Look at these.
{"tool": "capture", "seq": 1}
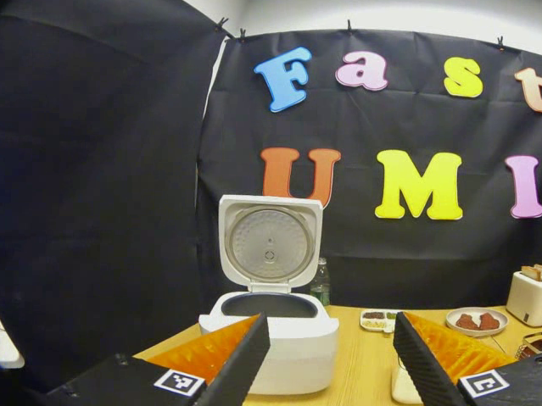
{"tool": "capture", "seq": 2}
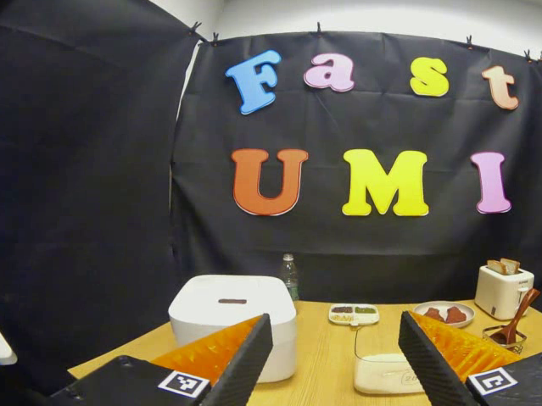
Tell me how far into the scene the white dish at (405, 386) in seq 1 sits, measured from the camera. I'd estimate 0.308 m.
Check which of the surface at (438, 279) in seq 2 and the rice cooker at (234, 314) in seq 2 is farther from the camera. The surface at (438, 279) in seq 2 is the farther one.
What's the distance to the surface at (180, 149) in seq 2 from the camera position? 1.135 m or so.
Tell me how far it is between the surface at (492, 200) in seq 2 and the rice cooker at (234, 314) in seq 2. Around 0.998 m, point to point.
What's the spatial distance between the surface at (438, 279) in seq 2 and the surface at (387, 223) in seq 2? I get 0.338 m.
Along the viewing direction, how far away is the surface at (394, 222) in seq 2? About 0.931 m.
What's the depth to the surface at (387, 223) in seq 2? Depth: 0.938 m.
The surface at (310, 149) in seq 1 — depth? The camera is 1.018 m from the surface at (310, 149) in seq 1.
